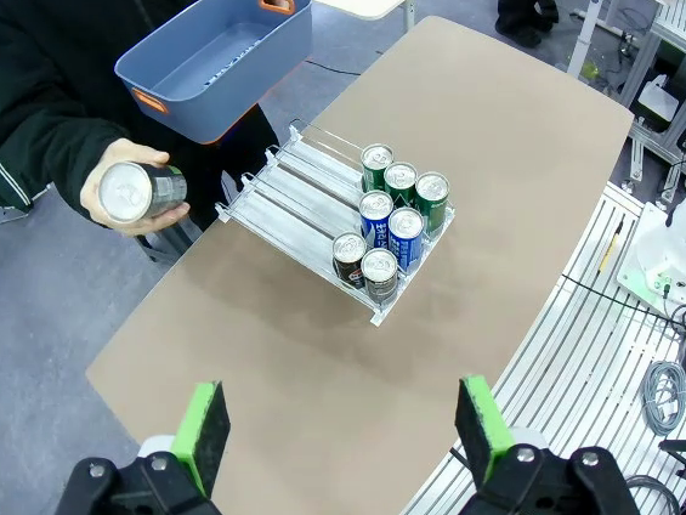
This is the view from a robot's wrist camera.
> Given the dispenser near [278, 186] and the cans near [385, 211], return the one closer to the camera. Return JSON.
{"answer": "cans"}
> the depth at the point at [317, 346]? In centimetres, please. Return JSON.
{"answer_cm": 71.3}
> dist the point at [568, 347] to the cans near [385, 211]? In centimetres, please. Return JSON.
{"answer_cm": 48.7}
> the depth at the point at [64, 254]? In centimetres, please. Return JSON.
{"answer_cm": 192.6}
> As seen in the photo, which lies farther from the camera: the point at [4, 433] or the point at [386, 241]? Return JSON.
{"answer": "point at [4, 433]"}
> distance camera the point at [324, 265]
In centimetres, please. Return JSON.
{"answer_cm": 76.5}
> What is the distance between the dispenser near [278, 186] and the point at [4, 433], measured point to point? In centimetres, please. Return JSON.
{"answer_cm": 195.5}
